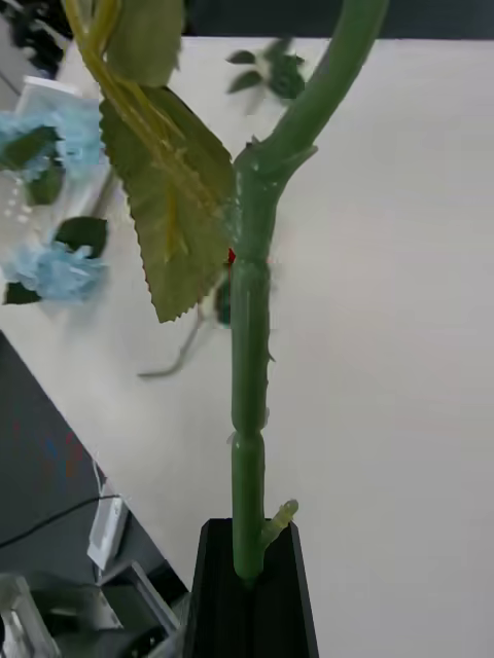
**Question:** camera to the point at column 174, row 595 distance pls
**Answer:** Somewhere near 30.4 in.

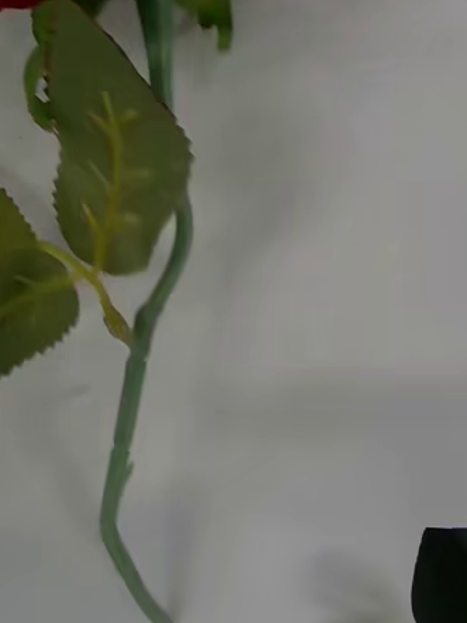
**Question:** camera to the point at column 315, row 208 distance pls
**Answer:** Somewhere near 6.3 in.

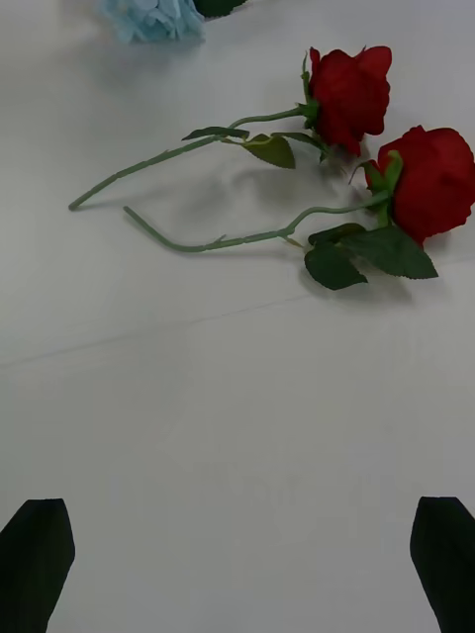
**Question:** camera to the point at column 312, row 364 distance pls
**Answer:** Somewhere near 11.8 in.

